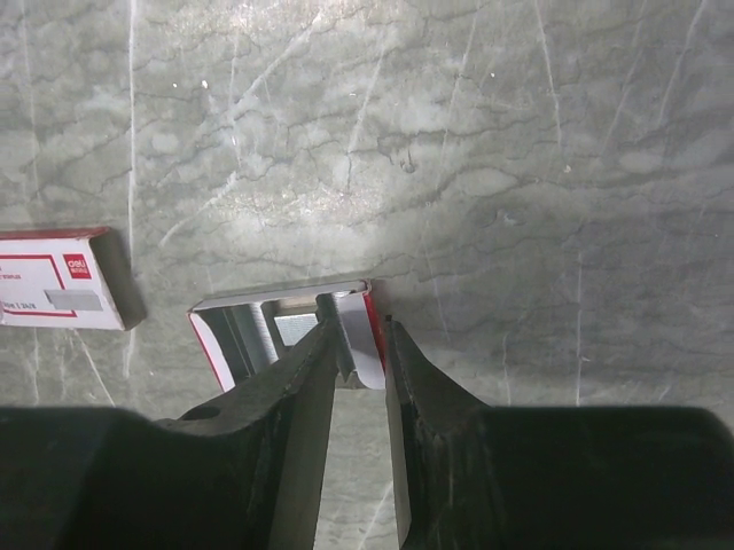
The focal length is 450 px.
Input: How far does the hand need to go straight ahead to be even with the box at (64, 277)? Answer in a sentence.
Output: The axial distance from the jaws to the box at (64, 277) is 2.5 centimetres.
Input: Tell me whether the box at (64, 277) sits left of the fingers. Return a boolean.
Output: True
